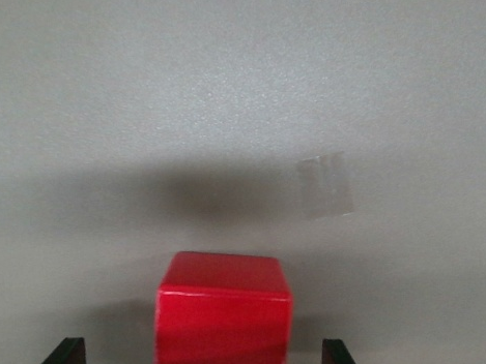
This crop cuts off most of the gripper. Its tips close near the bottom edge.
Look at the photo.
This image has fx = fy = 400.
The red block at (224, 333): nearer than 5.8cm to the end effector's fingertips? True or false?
True.

